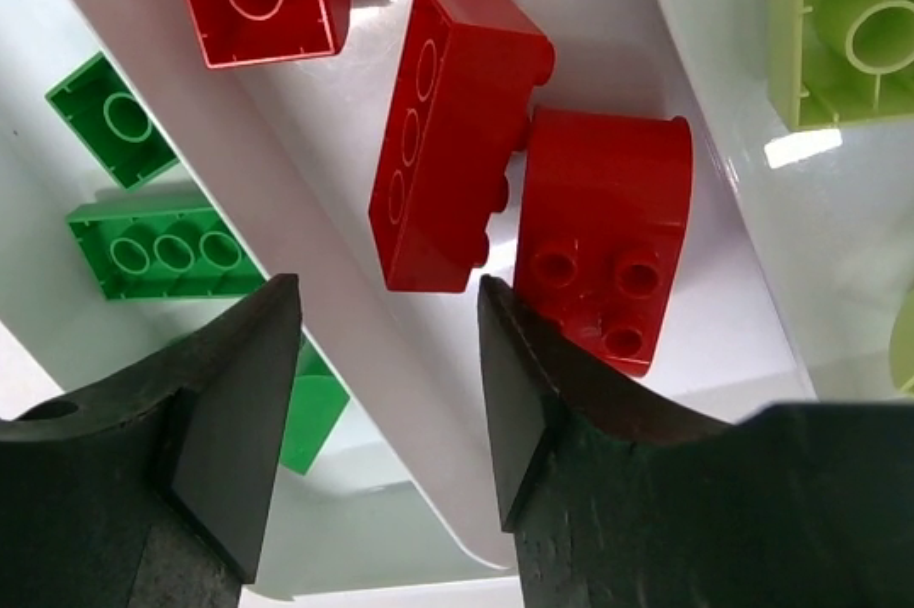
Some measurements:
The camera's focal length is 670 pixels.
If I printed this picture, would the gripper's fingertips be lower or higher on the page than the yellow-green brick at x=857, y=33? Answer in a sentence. The gripper's fingertips are lower in the picture.
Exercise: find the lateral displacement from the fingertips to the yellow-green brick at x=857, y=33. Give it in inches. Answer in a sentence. Compared with the fingertips, the yellow-green brick at x=857, y=33 sits off to the side by 3.5 inches right.
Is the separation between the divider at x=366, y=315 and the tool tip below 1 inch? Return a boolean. False
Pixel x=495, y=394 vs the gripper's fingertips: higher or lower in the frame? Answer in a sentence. In the frame, pixel x=495, y=394 appears lower than the gripper's fingertips.
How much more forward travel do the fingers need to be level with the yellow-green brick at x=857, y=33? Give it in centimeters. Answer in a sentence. In the pointing direction, the distance still to close between the jaws and the yellow-green brick at x=857, y=33 is 2.3 centimeters.
